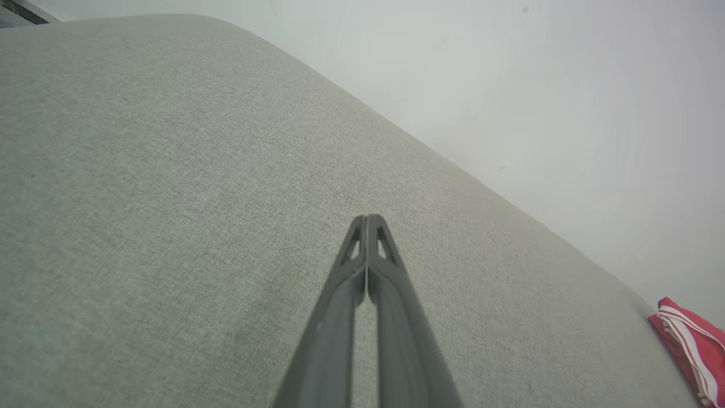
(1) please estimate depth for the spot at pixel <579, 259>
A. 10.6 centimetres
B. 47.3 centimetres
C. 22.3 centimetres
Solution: B
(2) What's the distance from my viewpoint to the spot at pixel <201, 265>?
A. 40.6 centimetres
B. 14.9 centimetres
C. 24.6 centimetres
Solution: B
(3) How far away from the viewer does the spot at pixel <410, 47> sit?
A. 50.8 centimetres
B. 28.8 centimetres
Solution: A
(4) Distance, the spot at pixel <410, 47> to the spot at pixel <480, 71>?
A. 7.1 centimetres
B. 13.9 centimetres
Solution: B
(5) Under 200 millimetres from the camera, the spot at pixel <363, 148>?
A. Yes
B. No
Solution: B
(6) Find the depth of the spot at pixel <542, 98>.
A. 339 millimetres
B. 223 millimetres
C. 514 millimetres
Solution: C
